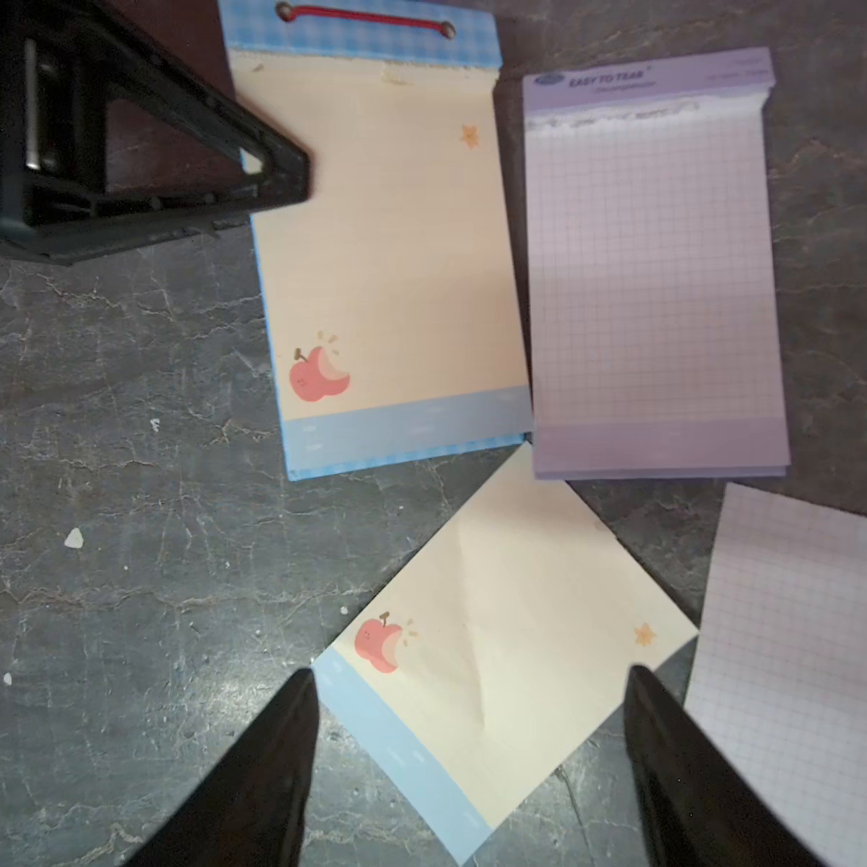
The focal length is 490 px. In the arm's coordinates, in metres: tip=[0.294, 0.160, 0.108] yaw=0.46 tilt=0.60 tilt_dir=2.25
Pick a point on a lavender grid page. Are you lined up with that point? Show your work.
Lavender grid page: pixel (829, 675)
Spot straight below the gripper: (502, 596)
Gap right in the picture ≈ 0.117 m
Gap up in the picture ≈ -0.021 m
Picture right, in the arm's axes = (cos(yaw), sin(yaw)) = (cos(0.46), sin(0.46)) = (0.896, 0.444)
Picture up, in the arm's axes = (-sin(yaw), cos(yaw)) = (-0.444, 0.896)
Move = gap right × picture right + gap up × picture up = 0.117 × (0.896, 0.444) + (-0.021) × (-0.444, 0.896) = (0.114, 0.033) m
New position = tip + move = (0.294, 0.160) + (0.114, 0.033) = (0.408, 0.193) m
Distance to move = √(0.114² + 0.033²) = 0.119 m
Lined up (within 0.02 m)? 0.119 ≥ 0.02, so no
